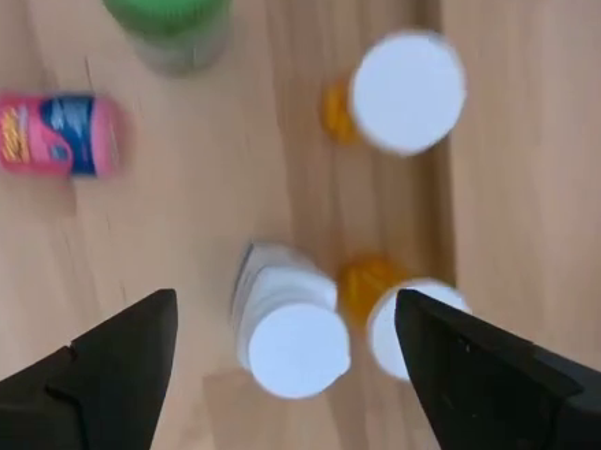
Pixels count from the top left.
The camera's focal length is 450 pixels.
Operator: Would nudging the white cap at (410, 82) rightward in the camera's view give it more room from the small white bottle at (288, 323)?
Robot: yes
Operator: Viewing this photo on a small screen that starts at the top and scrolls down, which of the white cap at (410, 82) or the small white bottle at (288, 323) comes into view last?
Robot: the small white bottle
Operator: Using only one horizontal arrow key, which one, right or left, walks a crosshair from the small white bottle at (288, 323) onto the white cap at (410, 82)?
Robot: right
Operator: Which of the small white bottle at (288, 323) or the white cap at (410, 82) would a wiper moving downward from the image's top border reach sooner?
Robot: the white cap
